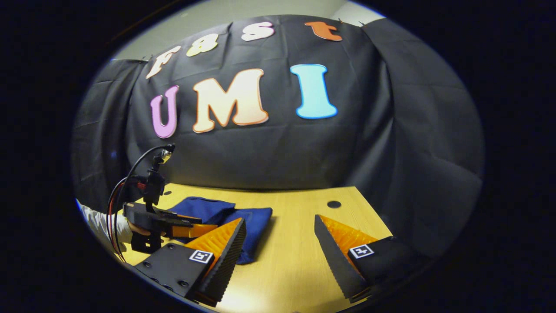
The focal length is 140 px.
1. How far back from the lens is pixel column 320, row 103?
49.7 cm.
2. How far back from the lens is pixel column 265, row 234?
35.4 cm.
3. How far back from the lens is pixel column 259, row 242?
31.8 cm.
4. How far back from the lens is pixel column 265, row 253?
27.6 cm.
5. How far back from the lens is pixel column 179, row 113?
54.5 cm.
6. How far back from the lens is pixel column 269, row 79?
50.7 cm.
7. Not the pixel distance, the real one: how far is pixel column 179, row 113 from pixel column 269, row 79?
48.8 cm.
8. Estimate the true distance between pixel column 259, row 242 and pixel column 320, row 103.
58.9 cm.
